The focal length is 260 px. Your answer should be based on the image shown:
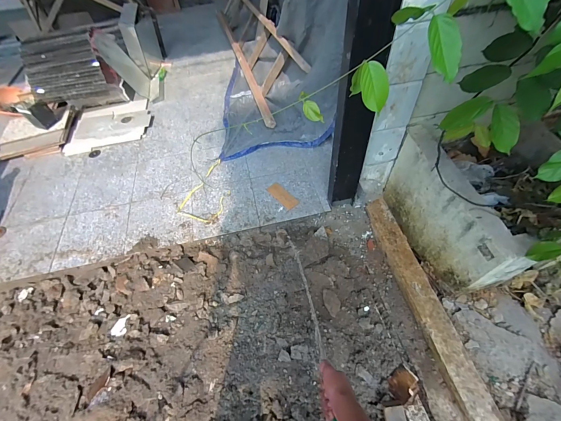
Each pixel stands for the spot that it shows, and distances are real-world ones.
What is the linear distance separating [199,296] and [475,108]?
1.328m

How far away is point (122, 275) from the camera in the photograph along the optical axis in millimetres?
1390

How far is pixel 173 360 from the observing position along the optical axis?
1.175m

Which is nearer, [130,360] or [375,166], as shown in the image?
[130,360]

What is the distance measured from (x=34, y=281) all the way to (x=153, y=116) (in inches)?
55.76

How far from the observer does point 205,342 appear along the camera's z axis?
120.2 cm

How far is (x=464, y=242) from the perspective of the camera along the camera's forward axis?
1081mm

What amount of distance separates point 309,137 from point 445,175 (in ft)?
3.198

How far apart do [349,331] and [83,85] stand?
246.9cm

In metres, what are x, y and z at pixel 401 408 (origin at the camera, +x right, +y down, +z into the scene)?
(0.484, 0.791, 1.026)

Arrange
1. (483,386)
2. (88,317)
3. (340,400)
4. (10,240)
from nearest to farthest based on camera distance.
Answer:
1. (340,400)
2. (483,386)
3. (88,317)
4. (10,240)

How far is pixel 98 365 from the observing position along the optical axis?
1172 mm

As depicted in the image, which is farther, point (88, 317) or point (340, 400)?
point (88, 317)

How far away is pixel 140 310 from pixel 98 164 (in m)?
1.178

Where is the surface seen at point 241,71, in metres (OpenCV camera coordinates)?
(-0.358, -1.287, 2.375)

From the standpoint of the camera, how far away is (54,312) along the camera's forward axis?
1.311 meters

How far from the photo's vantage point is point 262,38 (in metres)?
2.336

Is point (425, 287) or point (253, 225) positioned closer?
point (425, 287)

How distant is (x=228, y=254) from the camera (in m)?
1.459

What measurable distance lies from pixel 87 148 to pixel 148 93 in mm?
749

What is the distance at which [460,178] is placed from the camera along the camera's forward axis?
109.9 centimetres

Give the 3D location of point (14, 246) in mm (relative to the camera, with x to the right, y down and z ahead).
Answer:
(-1514, 205, 1466)

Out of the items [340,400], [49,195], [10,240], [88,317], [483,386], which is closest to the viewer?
[340,400]
